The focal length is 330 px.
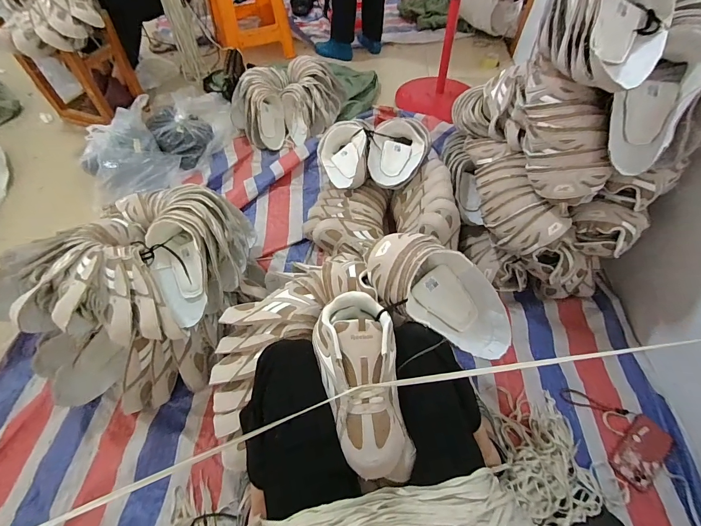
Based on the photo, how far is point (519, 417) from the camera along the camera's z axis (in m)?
0.78

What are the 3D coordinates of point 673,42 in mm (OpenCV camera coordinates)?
(628, -428, 645)

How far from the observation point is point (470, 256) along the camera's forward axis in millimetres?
943

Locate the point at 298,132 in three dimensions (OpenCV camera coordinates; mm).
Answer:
(-212, -533, 1353)

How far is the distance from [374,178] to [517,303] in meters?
0.55

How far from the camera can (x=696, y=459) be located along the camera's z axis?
695mm

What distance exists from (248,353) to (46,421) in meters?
0.54

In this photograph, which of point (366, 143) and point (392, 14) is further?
point (392, 14)

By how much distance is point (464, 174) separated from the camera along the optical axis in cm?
102.7

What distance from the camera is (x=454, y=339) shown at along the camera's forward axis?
59.7 cm

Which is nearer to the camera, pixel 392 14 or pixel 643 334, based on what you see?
pixel 643 334

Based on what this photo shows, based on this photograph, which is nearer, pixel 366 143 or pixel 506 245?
pixel 506 245

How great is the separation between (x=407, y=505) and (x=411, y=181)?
0.83 meters

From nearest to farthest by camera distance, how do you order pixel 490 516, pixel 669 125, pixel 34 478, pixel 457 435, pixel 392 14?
pixel 490 516 < pixel 457 435 < pixel 669 125 < pixel 34 478 < pixel 392 14

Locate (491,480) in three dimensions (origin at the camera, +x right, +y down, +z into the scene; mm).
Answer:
(192, 295, 452)

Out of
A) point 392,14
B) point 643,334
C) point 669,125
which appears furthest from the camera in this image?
point 392,14

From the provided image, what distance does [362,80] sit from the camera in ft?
5.14

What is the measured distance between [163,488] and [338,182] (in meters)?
0.87

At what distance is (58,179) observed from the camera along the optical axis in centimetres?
122.0

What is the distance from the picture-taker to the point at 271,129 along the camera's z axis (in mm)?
1339

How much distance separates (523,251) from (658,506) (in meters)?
0.58

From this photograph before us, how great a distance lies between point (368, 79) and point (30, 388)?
5.373ft

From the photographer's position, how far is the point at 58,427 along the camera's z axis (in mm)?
764
